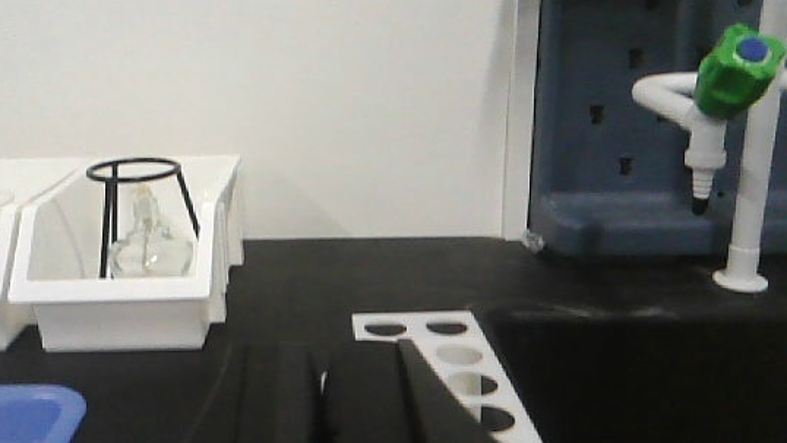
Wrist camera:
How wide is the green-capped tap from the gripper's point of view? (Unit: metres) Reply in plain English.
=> roughly 0.039 m
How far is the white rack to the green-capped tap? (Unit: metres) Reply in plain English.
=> Looks like 0.244 m.
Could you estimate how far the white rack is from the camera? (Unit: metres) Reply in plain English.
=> The camera is 0.374 m from the white rack.
